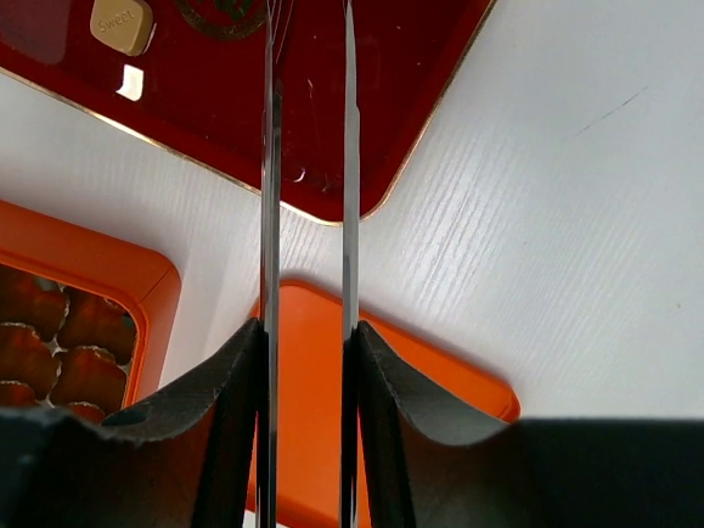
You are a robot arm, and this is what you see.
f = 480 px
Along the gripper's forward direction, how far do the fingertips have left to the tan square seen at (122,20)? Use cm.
15.4
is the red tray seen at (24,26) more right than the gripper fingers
No
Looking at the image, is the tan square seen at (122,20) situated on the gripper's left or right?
left
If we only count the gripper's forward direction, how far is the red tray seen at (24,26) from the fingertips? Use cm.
16.7
